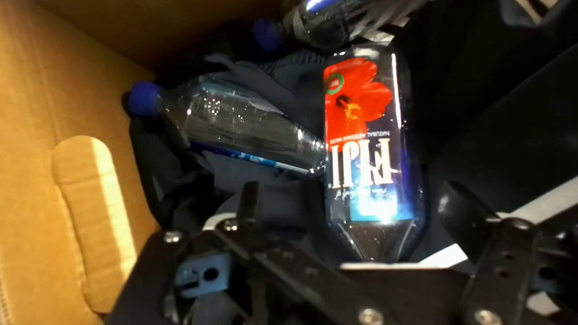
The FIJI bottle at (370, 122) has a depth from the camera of 215 mm.
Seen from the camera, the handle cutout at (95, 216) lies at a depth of 192 mm.
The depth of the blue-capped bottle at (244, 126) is 283 mm.
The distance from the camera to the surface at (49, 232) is 174 mm.
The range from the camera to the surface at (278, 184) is 248 mm.
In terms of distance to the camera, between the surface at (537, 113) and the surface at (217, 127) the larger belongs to the surface at (217, 127).
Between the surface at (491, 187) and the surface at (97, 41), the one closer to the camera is the surface at (491, 187).
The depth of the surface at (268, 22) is 288 mm.
